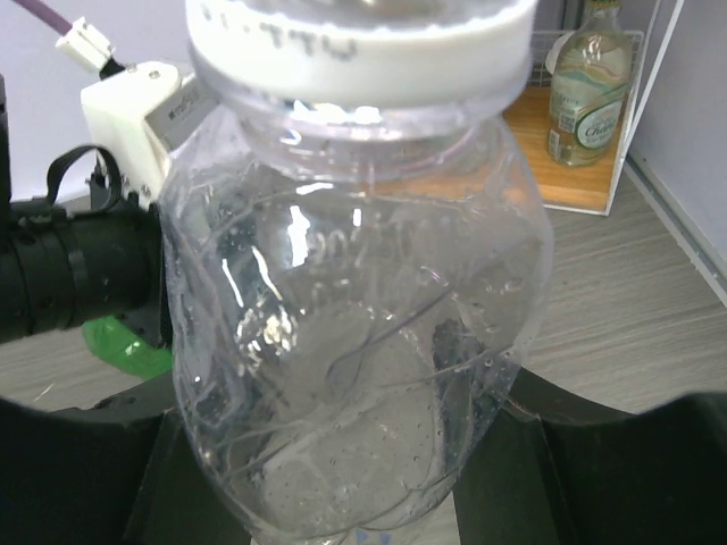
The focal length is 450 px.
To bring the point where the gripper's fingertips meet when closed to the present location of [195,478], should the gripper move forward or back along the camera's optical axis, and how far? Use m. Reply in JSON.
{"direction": "back", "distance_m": 0.072}

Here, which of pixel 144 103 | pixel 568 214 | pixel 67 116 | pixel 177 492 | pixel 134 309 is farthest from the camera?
pixel 67 116

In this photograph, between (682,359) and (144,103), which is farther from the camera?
(682,359)

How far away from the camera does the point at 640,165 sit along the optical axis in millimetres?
487

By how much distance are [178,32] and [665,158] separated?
58.0 centimetres

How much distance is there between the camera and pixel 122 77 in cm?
20.7

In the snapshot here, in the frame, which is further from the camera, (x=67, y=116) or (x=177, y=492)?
(x=67, y=116)

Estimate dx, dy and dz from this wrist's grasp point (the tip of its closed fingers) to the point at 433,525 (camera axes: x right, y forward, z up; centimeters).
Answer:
(5.4, 18.1, -17.1)

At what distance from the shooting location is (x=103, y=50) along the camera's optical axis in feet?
0.71

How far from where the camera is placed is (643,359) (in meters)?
0.36

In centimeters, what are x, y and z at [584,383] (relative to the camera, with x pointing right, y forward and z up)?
(18.0, 36.4, -9.1)

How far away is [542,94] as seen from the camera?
1.823ft

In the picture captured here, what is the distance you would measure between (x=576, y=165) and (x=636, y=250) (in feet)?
0.37

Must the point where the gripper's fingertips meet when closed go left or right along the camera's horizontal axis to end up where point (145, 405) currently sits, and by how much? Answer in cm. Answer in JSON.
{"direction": "left", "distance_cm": 3.4}

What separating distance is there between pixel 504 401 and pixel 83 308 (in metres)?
0.20

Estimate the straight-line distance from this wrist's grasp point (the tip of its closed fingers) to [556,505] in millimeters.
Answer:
96

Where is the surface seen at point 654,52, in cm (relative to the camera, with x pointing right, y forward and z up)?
(25.2, 38.3, 19.1)

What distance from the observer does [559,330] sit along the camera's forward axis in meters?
0.39

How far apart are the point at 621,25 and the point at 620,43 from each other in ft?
0.32

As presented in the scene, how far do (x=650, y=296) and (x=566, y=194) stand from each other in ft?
0.43

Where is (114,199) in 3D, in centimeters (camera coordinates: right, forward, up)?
(-13.0, 22.8, 3.8)

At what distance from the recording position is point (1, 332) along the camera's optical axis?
0.18 m

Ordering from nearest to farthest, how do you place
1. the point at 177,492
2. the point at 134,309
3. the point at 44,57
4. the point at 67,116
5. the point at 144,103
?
the point at 177,492 → the point at 144,103 → the point at 134,309 → the point at 44,57 → the point at 67,116

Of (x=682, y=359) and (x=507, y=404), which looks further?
(x=682, y=359)

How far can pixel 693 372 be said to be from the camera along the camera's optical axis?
350 mm

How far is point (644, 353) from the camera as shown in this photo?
0.37 m

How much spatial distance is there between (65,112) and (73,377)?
1.223 feet
